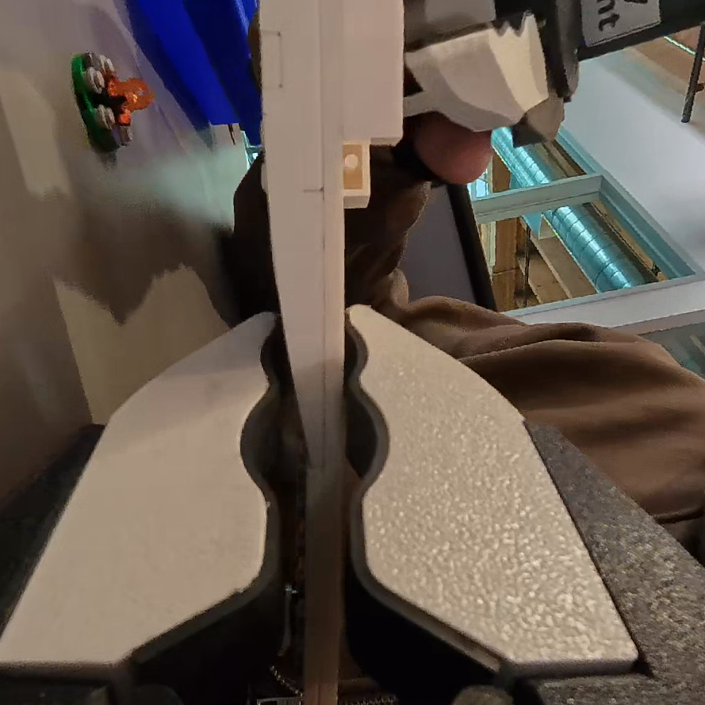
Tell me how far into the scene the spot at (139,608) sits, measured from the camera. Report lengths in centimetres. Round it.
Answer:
7 cm
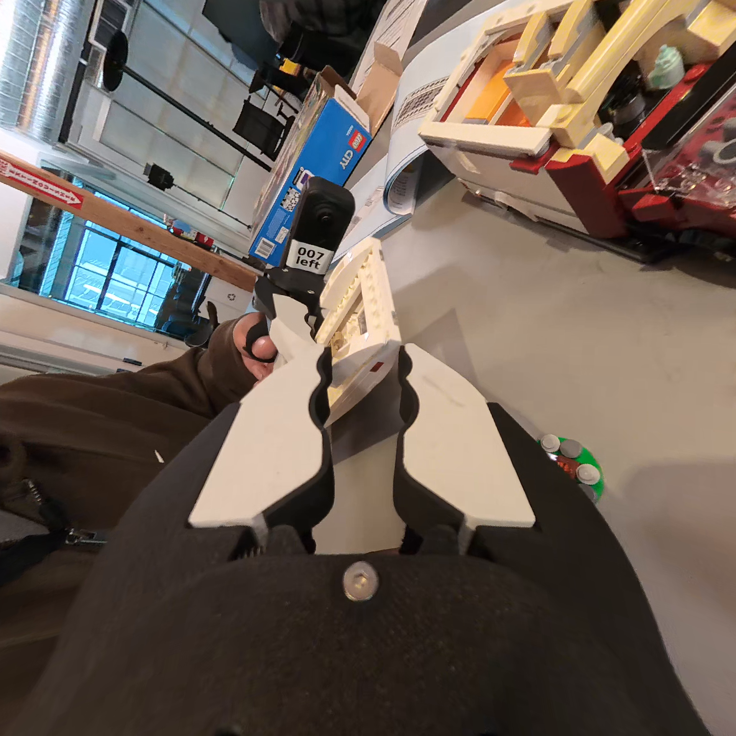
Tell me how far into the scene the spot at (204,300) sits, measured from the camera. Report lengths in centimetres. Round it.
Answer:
373 cm
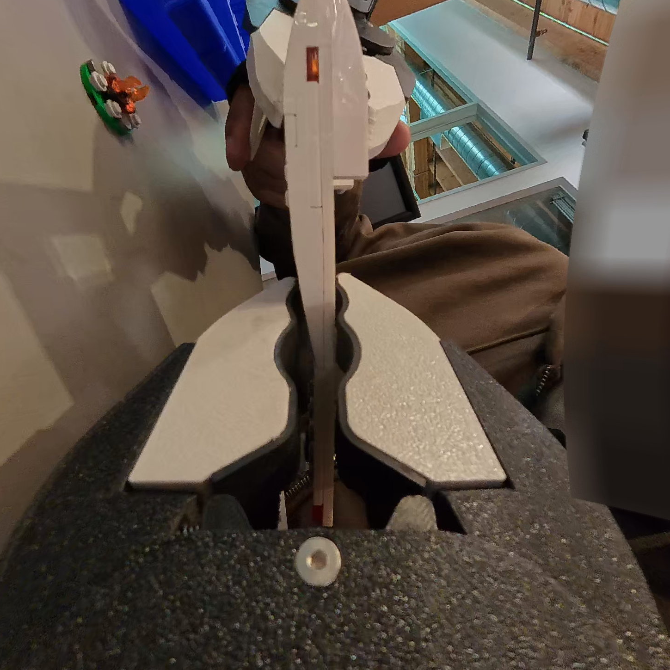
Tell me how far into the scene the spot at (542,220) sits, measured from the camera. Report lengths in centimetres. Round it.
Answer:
262 cm
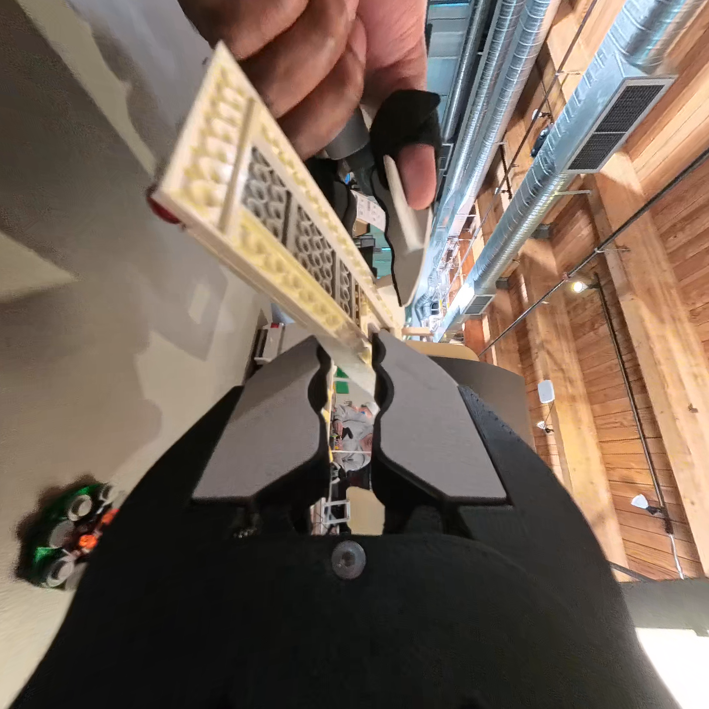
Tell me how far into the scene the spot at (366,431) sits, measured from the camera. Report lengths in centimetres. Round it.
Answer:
255 cm
